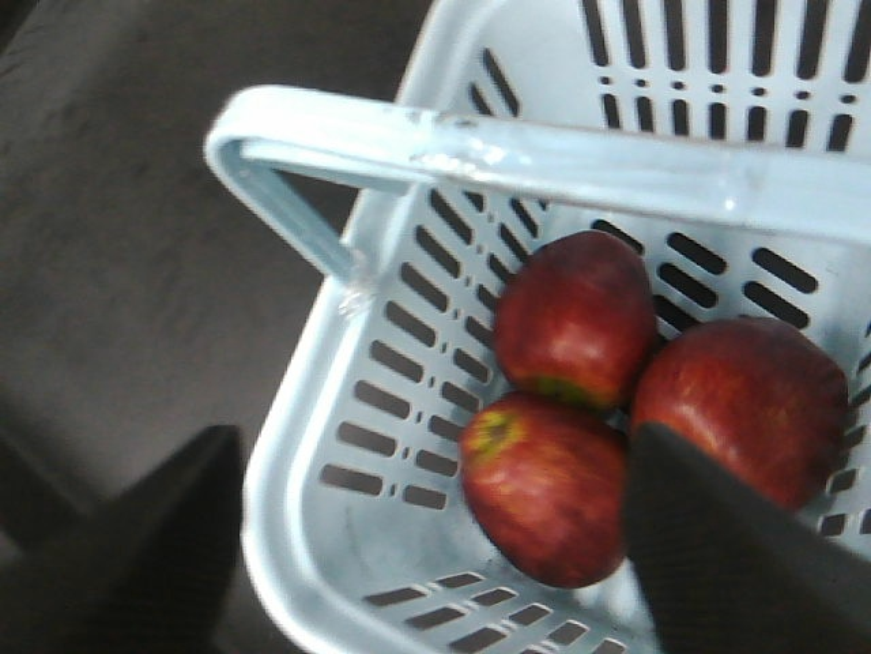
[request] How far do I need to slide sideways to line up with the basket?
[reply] That's 1.7 inches right.
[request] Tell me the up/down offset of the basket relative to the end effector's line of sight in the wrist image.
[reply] That's 2.1 inches up, gripper frame.
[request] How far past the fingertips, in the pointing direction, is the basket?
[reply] That'd be 0.4 inches.
